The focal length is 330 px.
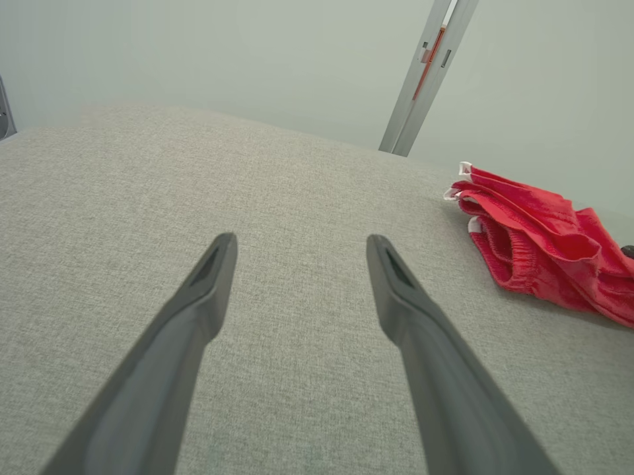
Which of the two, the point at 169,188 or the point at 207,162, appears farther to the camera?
the point at 207,162

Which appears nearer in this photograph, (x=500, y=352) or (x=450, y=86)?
(x=500, y=352)

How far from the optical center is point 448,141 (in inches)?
30.87

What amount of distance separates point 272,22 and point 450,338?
74.4cm

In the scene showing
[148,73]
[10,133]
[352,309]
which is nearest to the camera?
[352,309]

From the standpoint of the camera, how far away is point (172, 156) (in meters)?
0.323

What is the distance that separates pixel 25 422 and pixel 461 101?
84.3 centimetres

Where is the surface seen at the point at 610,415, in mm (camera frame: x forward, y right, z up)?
(222, 196, -119)

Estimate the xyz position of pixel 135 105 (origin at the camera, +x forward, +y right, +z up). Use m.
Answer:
(0.420, -0.251, 0.184)

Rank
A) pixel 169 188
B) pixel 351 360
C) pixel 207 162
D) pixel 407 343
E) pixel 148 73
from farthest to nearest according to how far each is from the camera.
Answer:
pixel 148 73 → pixel 207 162 → pixel 169 188 → pixel 351 360 → pixel 407 343

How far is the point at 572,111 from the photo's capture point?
0.730m

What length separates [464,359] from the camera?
67 millimetres

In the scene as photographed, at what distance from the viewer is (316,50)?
670 mm

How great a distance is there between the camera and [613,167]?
0.807 meters

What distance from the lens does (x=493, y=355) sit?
9.09 inches

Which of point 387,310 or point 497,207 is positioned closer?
point 387,310

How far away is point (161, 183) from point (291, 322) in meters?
0.178

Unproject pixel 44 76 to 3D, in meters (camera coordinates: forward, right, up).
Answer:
(0.708, -0.668, 0.396)

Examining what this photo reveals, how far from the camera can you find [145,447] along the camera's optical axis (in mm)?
54

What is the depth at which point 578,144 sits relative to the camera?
776mm

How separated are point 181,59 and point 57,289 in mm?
677

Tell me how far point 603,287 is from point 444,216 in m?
0.142

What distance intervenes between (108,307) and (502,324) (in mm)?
275
